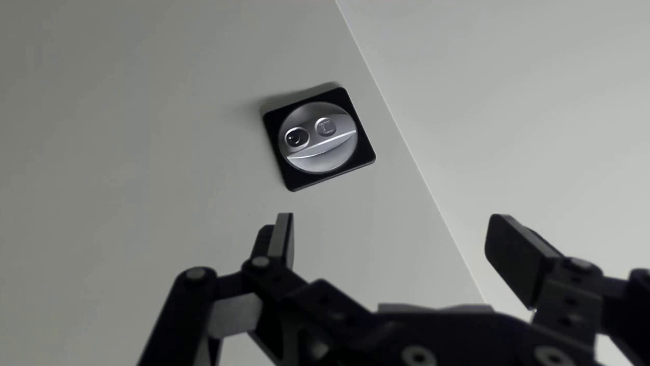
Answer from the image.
Is the spot at pixel x=349, y=232 located more distant from the camera compared to the spot at pixel x=166, y=37? Yes or no? No
What's the z-distance of the spot at pixel x=132, y=183 from the camera? Reply in plain English. The camera is 33cm from the spot at pixel x=132, y=183.
Calculate the distance from the spot at pixel x=434, y=42 to the spot at pixel x=166, y=37. Reply in plain English. Roughly 30cm.
Give an estimate of the distance between the spot at pixel x=500, y=83 and the spot at pixel x=375, y=62. Reply in plain English. ~13cm
Let me check the distance from the spot at pixel x=132, y=183 to the spot at pixel x=263, y=40. Reply in plain English. roughly 20cm
The spot at pixel x=375, y=62 is how far from the camera? Reply in plain English. It's roughly 40cm from the lens.
